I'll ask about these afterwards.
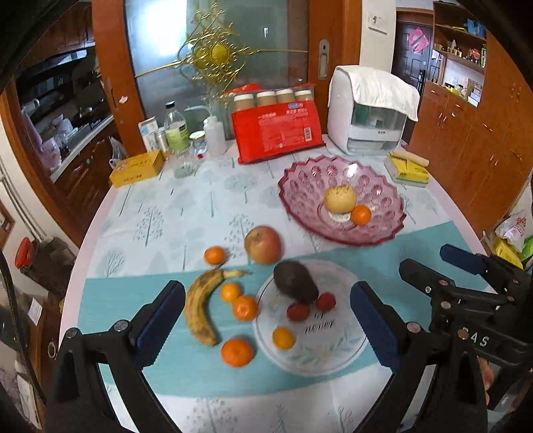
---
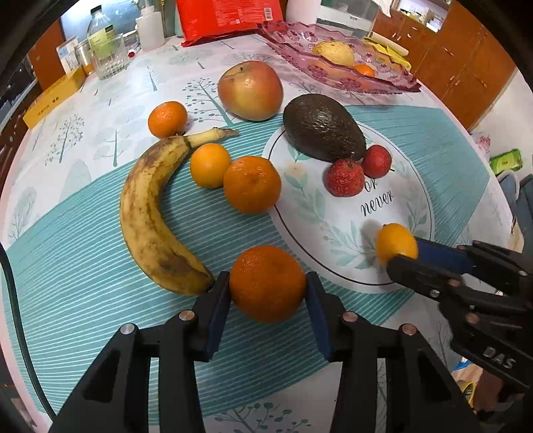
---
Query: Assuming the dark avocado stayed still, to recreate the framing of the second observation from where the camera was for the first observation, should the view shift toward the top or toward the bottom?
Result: Toward the bottom
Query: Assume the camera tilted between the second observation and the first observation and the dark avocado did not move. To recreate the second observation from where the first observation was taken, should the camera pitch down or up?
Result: Down
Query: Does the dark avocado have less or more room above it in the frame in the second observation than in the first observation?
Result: Less
